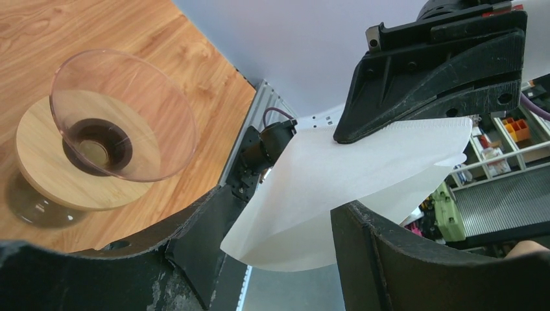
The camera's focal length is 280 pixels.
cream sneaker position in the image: Not in the image
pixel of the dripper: (123, 117)
